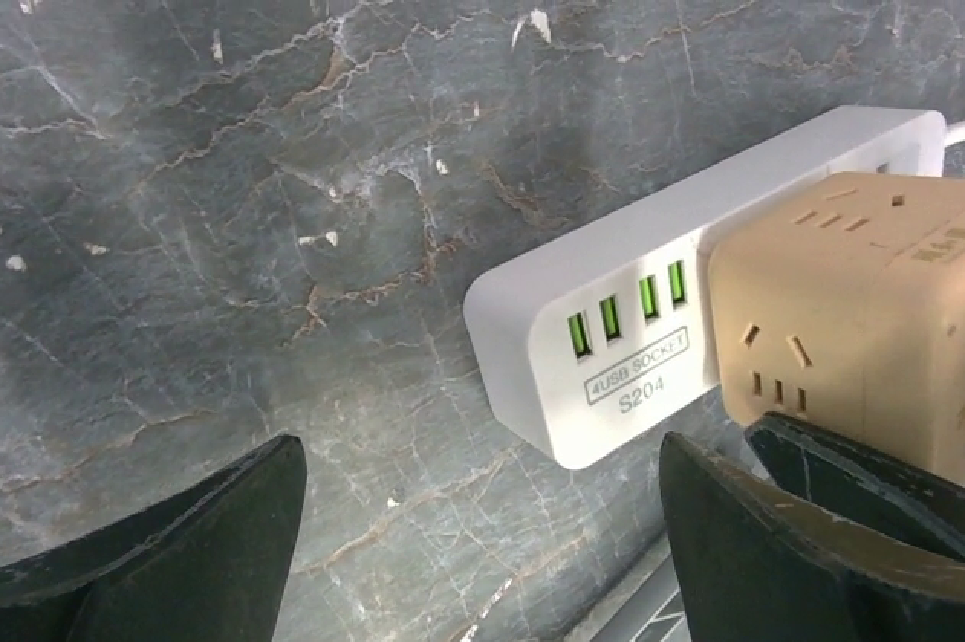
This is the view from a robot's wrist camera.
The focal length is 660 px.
<question>Which way would you flick the power strip, right or left from the camera's view, to shrink its gap to the plug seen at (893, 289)?
[A] left [B] right</question>
<answer>B</answer>
<question>Would a gripper moving from the plug to the power strip need to go leftward in the frame?
[A] no [B] yes</question>
<answer>B</answer>
